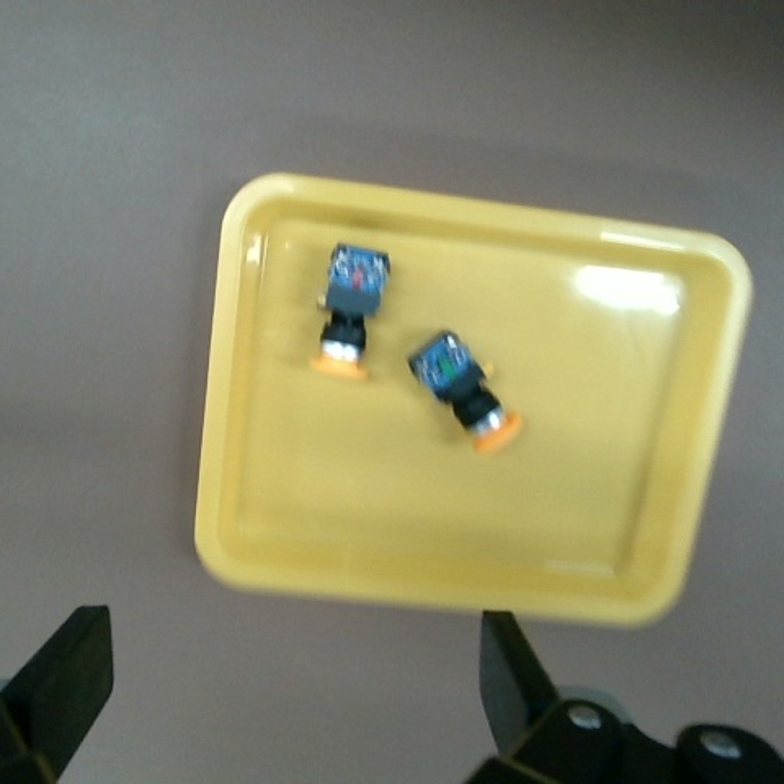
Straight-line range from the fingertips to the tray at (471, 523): 30.4 centimeters.
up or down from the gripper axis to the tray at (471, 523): Down.
